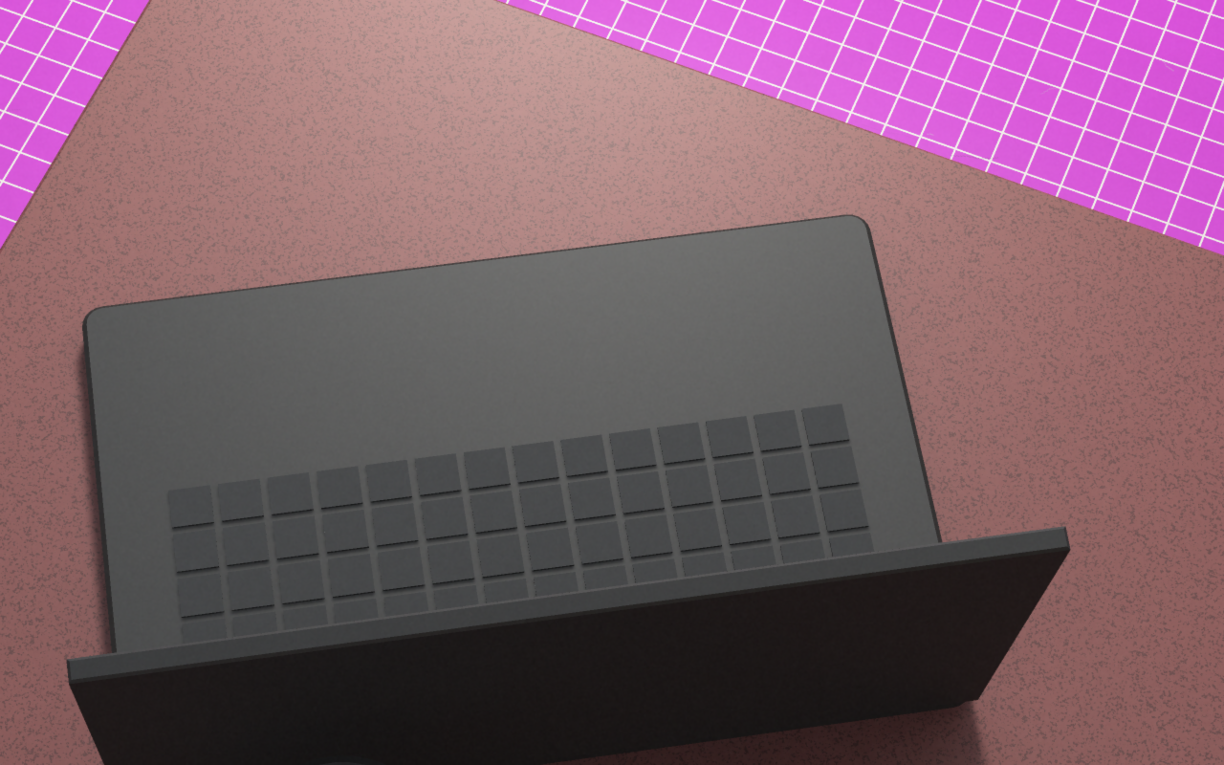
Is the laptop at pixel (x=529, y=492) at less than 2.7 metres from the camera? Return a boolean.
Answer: True
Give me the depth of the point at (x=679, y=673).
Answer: Approximately 1.12 metres.
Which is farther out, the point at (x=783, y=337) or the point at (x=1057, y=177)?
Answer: The farther one is the point at (x=1057, y=177).
